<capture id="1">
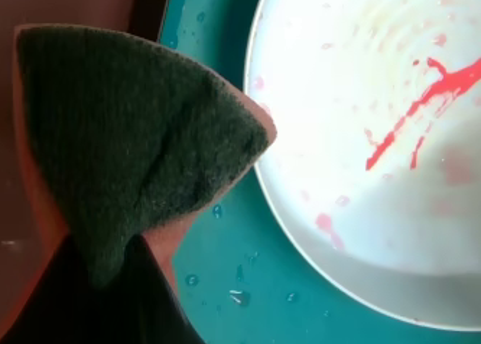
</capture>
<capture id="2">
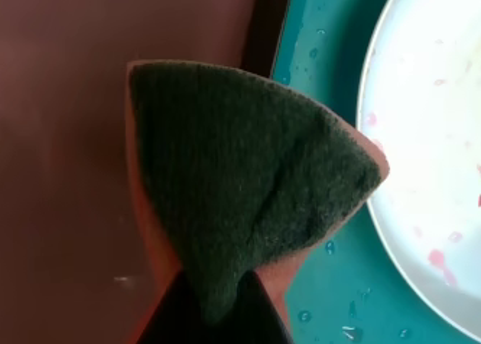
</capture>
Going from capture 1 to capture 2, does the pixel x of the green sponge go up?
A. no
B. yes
B. yes
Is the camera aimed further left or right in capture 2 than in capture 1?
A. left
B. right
A. left
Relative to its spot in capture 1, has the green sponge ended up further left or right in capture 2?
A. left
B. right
B. right
